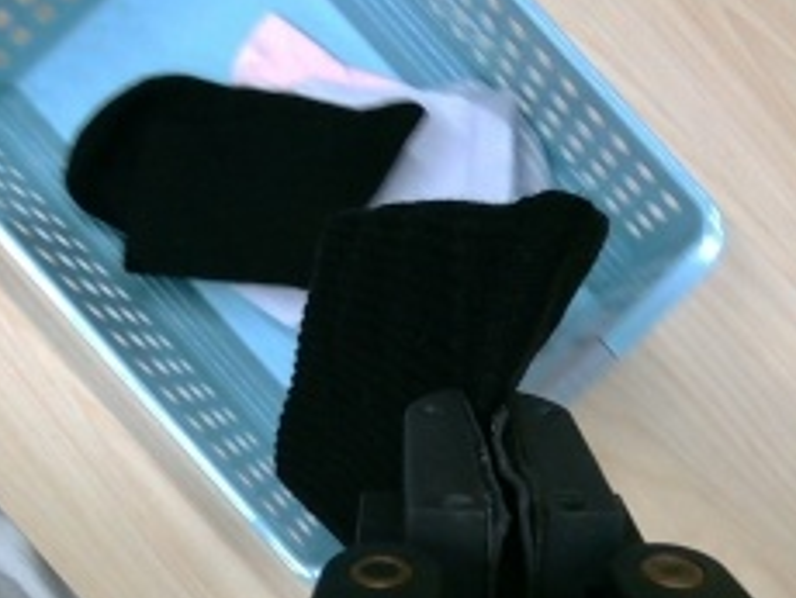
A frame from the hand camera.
the black cloth @ <212, 167> aperture needed: 8.4 cm
